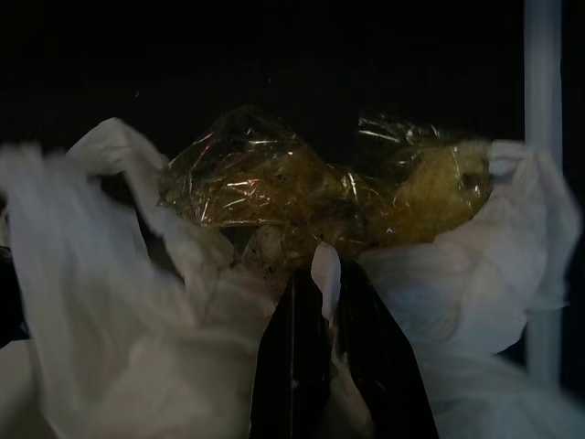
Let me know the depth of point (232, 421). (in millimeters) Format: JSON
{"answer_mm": 85}

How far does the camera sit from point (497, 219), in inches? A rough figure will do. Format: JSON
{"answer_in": 5}

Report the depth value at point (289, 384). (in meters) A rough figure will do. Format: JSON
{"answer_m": 0.07}

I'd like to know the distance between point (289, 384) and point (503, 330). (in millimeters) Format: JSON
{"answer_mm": 78}

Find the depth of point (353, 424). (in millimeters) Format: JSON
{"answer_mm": 72}

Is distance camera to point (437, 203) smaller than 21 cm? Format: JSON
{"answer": true}

